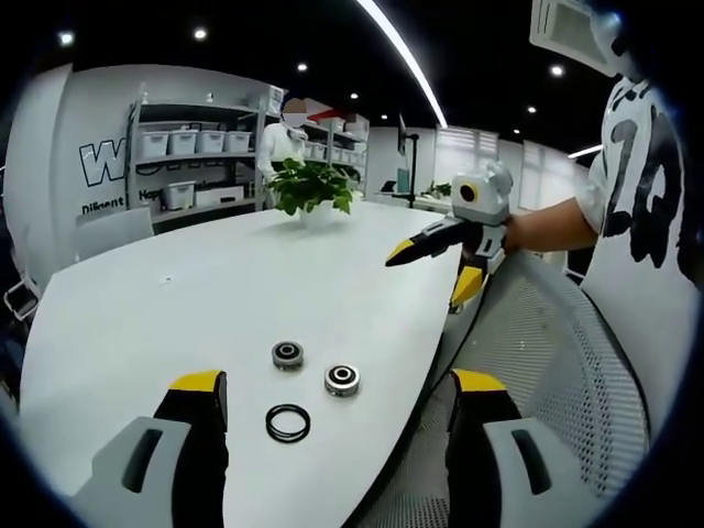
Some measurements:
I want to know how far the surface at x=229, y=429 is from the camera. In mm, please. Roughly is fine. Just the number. 175
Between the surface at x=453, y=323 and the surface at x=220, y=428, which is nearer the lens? surface at x=220, y=428
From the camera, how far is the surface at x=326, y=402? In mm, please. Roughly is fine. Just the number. 230
